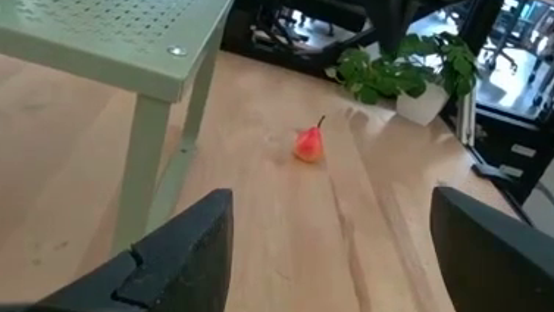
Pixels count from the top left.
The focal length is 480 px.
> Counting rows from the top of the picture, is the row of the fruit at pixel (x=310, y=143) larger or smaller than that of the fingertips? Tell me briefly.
The row number is smaller for the fruit at pixel (x=310, y=143).
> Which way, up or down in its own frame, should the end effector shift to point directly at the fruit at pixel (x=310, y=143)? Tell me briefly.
It's down in the gripper's frame.
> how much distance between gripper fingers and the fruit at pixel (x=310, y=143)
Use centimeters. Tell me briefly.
It's 38.9 cm.
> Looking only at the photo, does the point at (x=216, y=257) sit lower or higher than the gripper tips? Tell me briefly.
In the photo, the point at (x=216, y=257) appears lower than the gripper tips.
